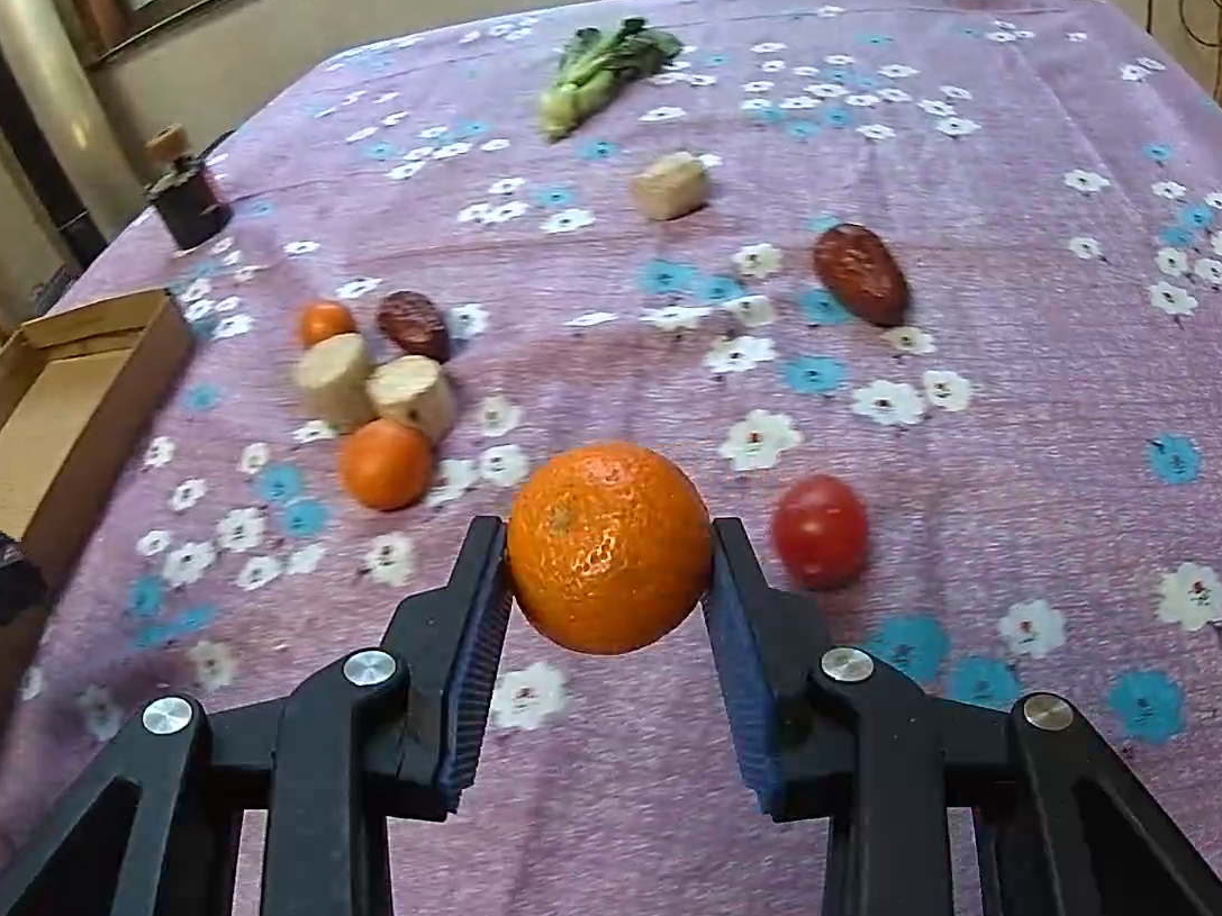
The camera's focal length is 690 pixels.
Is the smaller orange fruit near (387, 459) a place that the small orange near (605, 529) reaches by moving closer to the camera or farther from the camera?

Farther.

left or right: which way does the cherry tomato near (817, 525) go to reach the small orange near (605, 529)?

Left.

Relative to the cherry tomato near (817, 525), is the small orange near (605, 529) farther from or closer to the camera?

Closer.

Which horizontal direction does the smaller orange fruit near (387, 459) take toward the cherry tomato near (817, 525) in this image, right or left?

Right.

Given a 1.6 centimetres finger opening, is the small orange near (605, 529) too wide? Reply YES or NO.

YES.

